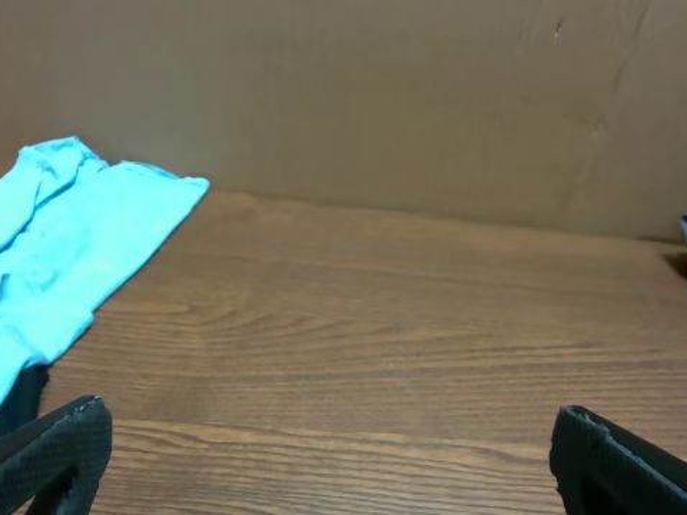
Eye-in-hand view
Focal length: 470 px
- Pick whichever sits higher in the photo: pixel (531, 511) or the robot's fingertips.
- The robot's fingertips are higher in the photo.
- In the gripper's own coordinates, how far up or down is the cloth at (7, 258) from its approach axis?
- You'd move 9.6 cm down.
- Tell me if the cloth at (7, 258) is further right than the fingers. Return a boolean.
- false
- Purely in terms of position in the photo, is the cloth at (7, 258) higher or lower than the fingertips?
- The cloth at (7, 258) is higher in the photo.
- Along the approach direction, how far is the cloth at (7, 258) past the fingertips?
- 27.3 cm along the approach axis.
